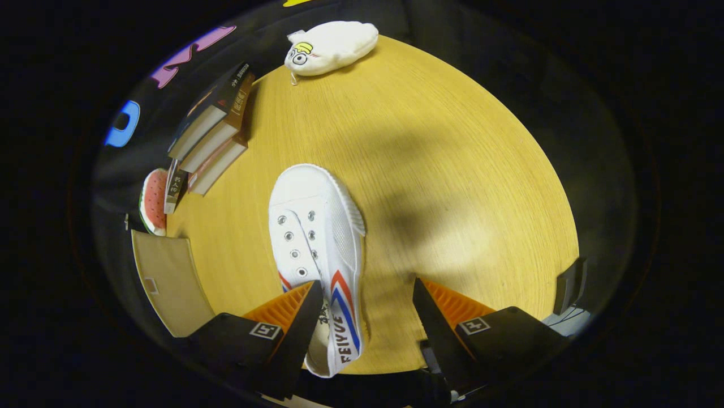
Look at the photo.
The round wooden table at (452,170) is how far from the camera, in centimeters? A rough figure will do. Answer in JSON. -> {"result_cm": 17}
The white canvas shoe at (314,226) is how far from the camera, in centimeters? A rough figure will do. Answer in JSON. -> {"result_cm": 15}
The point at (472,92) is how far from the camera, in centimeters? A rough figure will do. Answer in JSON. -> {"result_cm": 18}
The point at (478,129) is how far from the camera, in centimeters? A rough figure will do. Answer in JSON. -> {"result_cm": 17}
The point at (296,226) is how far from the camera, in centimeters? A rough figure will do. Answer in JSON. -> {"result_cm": 16}
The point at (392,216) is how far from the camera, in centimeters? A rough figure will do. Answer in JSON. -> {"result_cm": 18}
